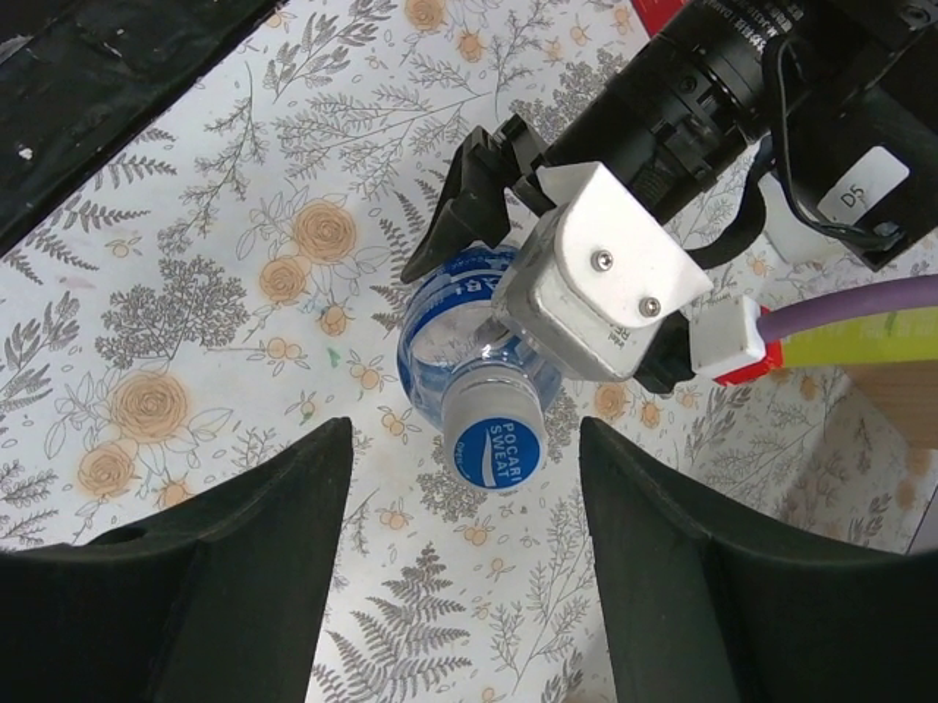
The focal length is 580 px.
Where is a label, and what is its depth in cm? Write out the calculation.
Position in the image: (877, 175)
Opposite edges: (847, 172), (877, 202)
Size in pixels = √((877 − 847)² + (202 − 172)²) = 42 px
Real size ≈ 1.3 cm
Depth = focal length × real size ÷ size in pixels = 580 × 1.3 ÷ 42 = 18.0 cm
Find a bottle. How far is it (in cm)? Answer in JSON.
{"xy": [474, 380], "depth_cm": 17.3}
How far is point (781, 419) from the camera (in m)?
0.498
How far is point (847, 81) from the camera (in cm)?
17.2
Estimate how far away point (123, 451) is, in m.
0.324
